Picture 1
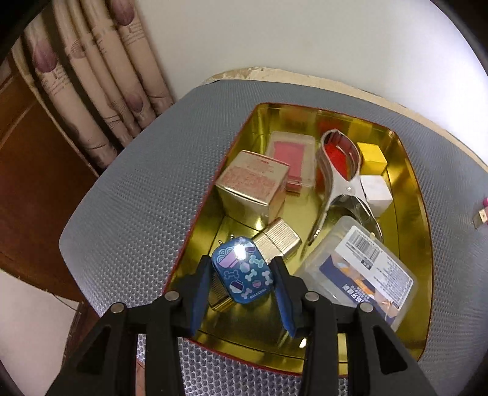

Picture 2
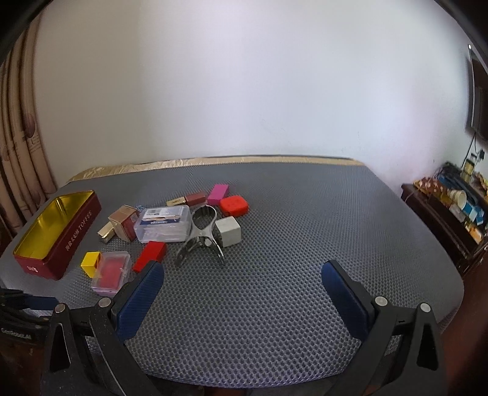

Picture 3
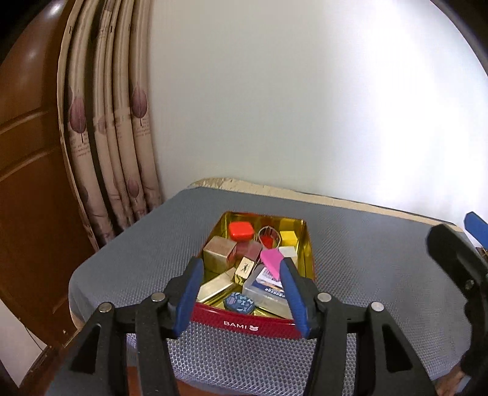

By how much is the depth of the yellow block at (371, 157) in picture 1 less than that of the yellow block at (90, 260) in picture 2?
6.6cm.
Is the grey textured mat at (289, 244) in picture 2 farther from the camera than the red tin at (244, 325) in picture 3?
Yes.
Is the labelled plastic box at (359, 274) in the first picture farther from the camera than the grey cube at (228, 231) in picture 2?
No.
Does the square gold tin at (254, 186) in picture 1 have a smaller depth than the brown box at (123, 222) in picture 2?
Yes.
